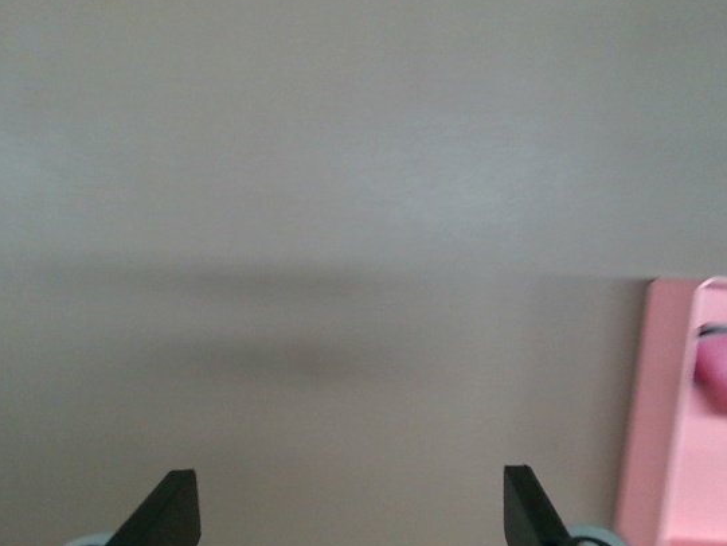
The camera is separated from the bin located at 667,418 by 0.492 meters.
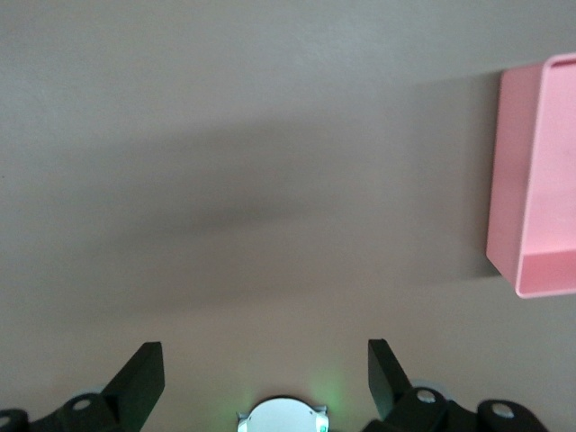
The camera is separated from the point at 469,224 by 0.567 meters.
